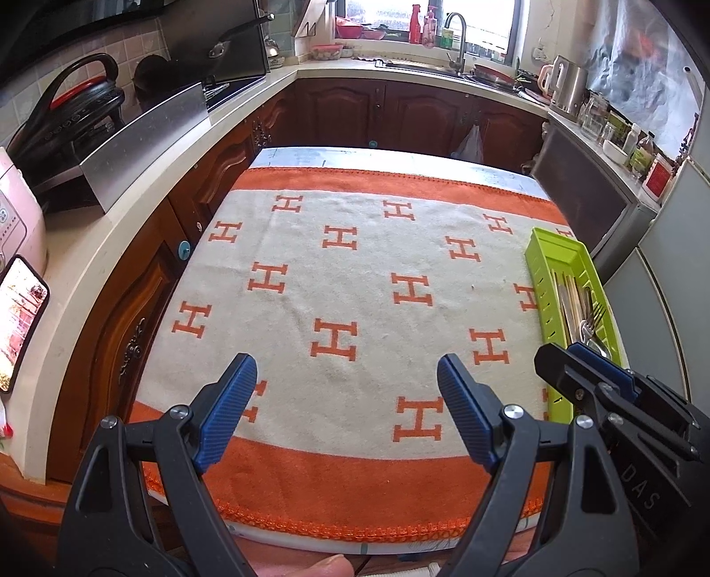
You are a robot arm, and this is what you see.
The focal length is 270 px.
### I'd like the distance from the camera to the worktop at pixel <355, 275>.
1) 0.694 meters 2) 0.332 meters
2) 0.332 meters

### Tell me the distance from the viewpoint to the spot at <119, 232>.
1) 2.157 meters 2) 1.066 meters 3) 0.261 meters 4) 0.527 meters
3) 0.261 meters

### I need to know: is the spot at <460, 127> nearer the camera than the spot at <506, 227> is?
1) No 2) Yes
1) No

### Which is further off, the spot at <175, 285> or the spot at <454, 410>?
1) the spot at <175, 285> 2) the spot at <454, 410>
1) the spot at <175, 285>

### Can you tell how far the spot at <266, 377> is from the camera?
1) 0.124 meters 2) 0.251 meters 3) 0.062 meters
2) 0.251 meters

